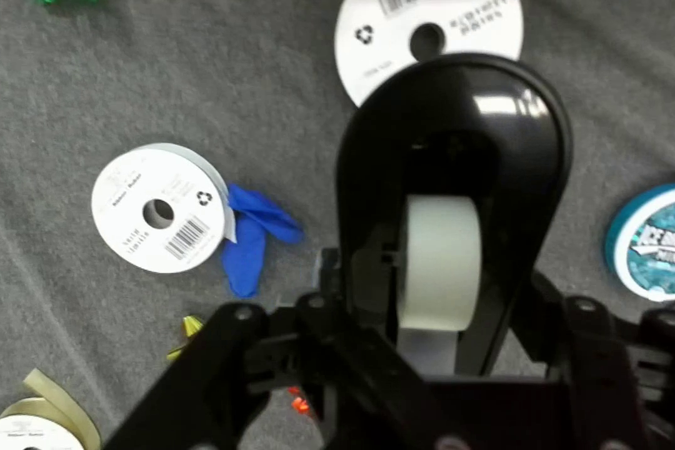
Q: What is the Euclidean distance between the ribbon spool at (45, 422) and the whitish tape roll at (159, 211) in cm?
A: around 20.7 cm
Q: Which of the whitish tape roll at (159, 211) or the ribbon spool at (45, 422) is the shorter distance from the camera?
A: the whitish tape roll
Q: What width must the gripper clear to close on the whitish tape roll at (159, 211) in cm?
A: around 8.2 cm
